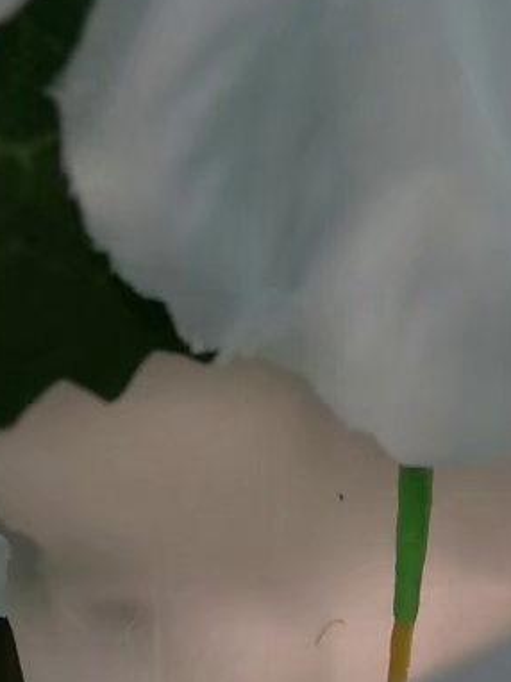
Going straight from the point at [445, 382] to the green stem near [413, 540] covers 3 centimeters.
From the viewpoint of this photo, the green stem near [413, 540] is 12 centimeters away.
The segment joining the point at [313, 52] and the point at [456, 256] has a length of 4 centimeters.
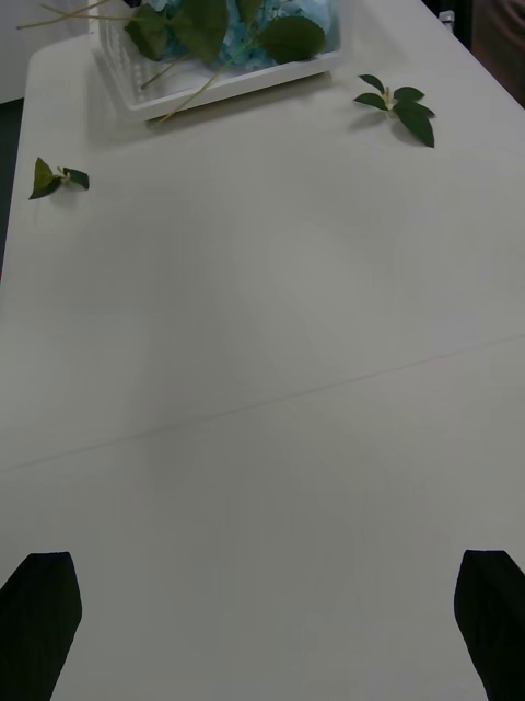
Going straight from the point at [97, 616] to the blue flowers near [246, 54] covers 77 centimeters.
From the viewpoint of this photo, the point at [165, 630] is 33 centimeters away.
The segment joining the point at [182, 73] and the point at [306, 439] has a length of 66 centimeters.
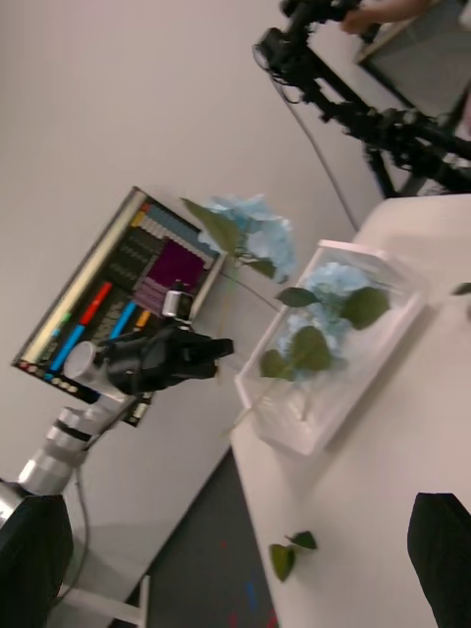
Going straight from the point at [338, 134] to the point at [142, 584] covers 328 centimeters.
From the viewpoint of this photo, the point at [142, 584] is 275 centimeters away.
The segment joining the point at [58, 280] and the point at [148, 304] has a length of 57 centimeters.
